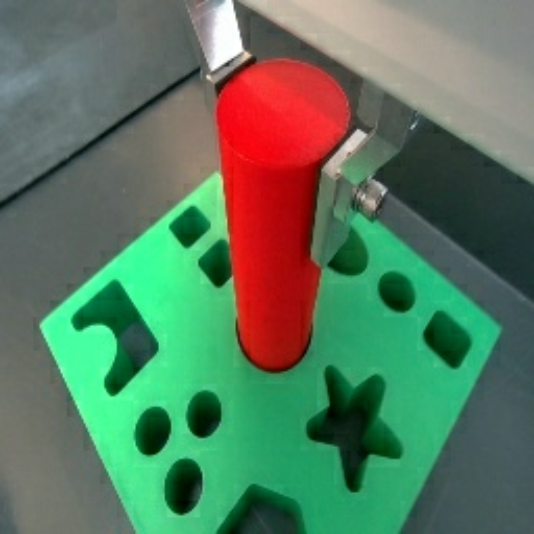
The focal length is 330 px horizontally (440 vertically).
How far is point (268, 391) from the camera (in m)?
0.21
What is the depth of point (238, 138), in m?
0.11
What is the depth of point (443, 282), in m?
0.24
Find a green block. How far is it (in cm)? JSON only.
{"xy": [192, 437], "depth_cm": 19.7}
